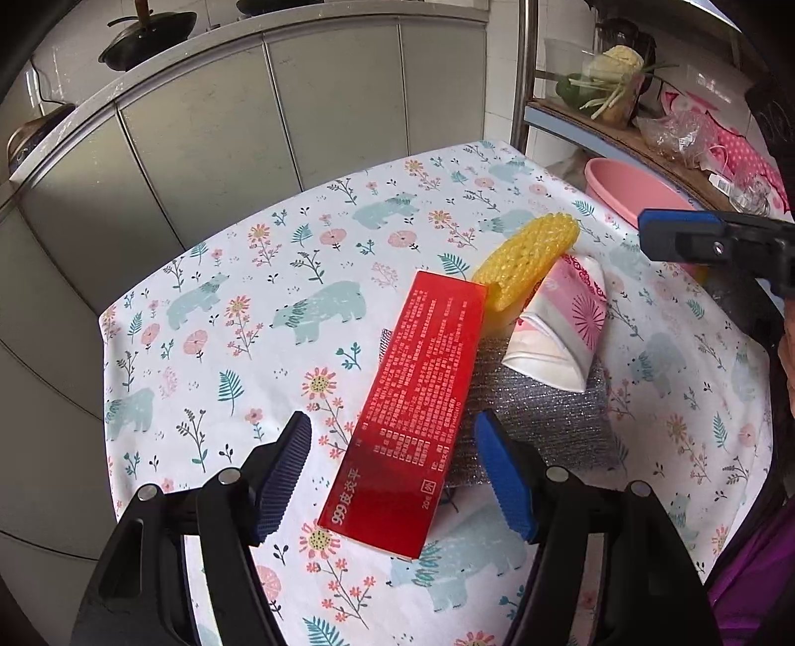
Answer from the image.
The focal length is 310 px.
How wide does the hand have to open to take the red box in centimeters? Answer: 4.0 cm
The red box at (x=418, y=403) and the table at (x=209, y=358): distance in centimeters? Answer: 14.9 cm
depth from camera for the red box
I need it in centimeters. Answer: 12.5 cm
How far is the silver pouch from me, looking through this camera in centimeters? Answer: 14.0 cm
